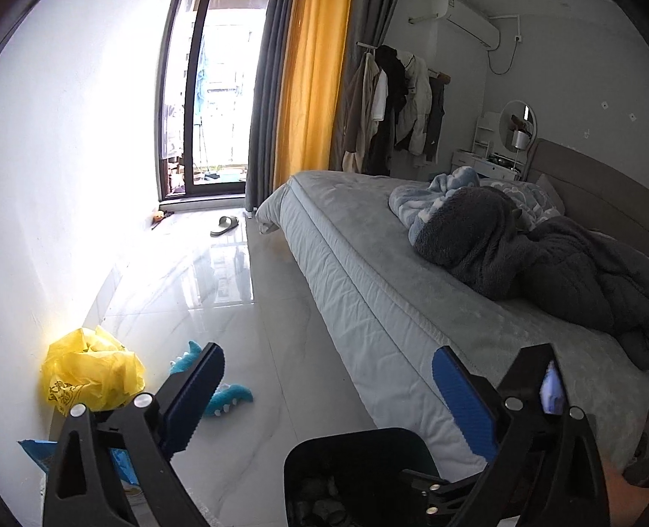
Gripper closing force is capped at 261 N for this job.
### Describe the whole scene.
A bed with rumpled blankets fills the right side of a bedroom, with clothes hanging on a rack and a round mirror behind it. On the left, a yellow plastic bag, a blue toy-like object and a slipper lie on the glossy floor, with grey and orange curtains beside a bright window. Black gripper jaws and a dark open bin are in the foreground.

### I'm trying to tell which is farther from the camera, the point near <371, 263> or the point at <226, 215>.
The point at <226, 215>.

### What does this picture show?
It shows a bedroom with a large grey bed, a shiny tiled floor and a bright window, seen past the black jaws of a gripper.

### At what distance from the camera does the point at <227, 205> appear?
Around 1.94 m.

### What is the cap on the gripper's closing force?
261 N

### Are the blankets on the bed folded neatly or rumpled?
The blankets are rumpled in a heap.

